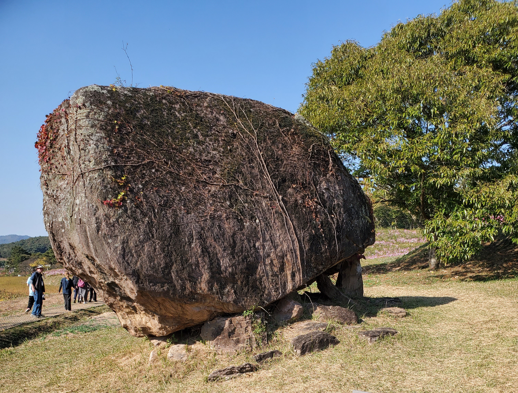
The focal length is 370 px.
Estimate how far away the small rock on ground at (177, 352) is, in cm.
628.5
